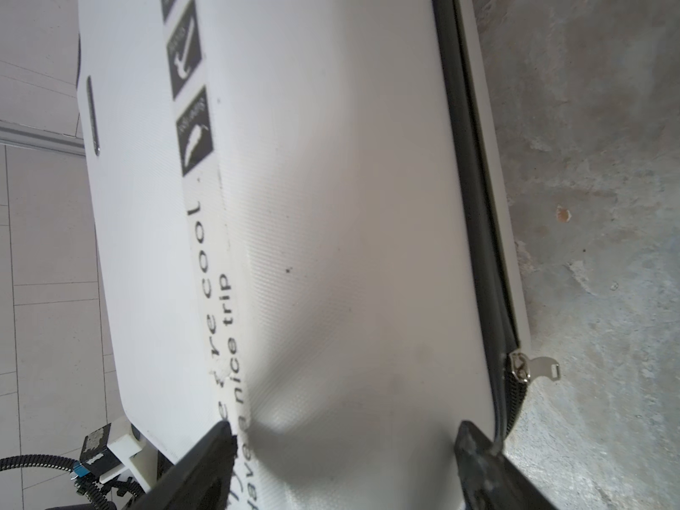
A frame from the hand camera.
Is the printed words at (213,273) less than 5 cm from the camera?
[1] Yes
[2] No
-> [2] No
How far does point (286,489) lie from the point of view of this shot?
[1] 8 cm
[2] 3 cm
[3] 5 cm
[4] 15 cm
-> [1] 8 cm
Distance from the printed words at (213,273) to point (172,385)?
[1] 16 cm
[2] 52 cm
[3] 29 cm
[4] 9 cm
-> [4] 9 cm
At what distance from the camera does point (525,301) appear?
[1] 65 cm
[2] 13 cm
[3] 38 cm
[4] 22 cm
-> [4] 22 cm
From where the camera stands, is point (558,175) or point (22,452) closer?
[1] point (22,452)
[2] point (558,175)
-> [2] point (558,175)
